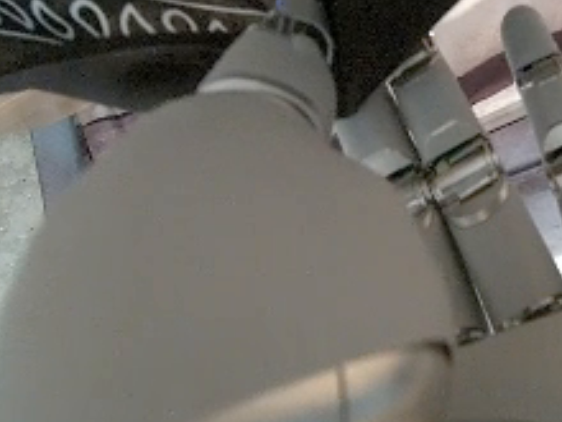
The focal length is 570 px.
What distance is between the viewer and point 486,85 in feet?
1.900

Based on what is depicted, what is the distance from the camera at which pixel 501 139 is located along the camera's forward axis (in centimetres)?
57.6

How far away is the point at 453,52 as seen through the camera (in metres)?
0.602

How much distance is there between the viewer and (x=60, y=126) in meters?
1.047

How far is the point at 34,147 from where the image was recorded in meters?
1.034
